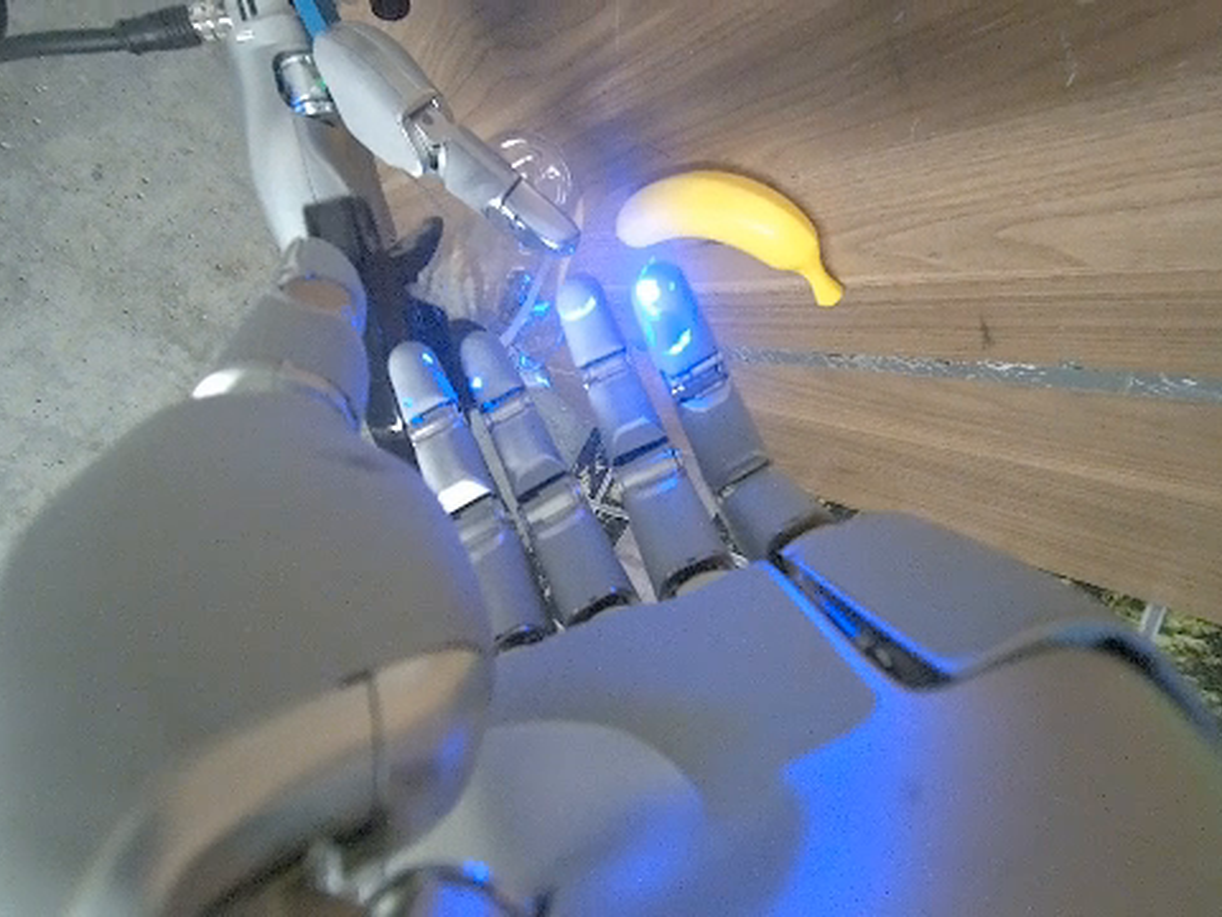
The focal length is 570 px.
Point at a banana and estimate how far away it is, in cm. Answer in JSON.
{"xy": [698, 205], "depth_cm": 34.8}
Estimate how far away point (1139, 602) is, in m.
0.454
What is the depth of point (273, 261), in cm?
76.0
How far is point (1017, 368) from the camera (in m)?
0.336
